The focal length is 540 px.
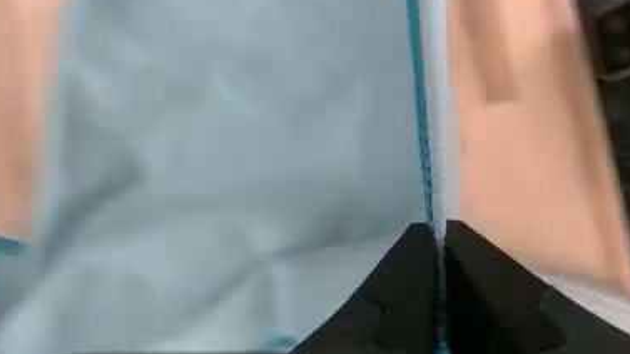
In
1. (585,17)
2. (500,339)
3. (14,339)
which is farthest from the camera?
(585,17)

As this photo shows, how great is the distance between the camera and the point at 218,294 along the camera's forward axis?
282 millimetres

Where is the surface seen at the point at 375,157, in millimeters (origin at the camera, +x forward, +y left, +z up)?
(304, -35, 11)

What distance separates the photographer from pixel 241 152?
0.972ft

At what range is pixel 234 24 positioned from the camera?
0.298m

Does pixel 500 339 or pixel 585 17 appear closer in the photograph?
pixel 500 339

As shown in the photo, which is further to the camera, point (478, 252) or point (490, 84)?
point (490, 84)

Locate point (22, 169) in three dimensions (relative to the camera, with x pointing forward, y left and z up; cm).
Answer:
(28.3, 14.1, 0.4)

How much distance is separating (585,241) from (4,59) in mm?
336

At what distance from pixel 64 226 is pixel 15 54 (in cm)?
8.9

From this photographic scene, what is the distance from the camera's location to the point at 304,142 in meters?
0.301

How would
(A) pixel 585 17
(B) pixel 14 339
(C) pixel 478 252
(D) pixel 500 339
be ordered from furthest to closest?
(A) pixel 585 17
(B) pixel 14 339
(C) pixel 478 252
(D) pixel 500 339

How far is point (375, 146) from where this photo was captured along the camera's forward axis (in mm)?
304

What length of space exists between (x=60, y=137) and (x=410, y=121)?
0.182 meters

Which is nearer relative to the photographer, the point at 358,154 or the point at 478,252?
the point at 478,252

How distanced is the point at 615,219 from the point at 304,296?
0.656ft

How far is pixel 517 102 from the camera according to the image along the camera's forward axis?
1.037 ft

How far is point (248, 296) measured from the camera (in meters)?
0.282

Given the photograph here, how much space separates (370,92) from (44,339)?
203mm

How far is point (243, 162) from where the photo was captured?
29.6 cm

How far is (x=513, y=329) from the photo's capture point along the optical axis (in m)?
0.062

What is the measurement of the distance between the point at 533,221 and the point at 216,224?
18.4 centimetres

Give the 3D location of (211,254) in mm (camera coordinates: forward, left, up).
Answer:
(287, 52, -39)
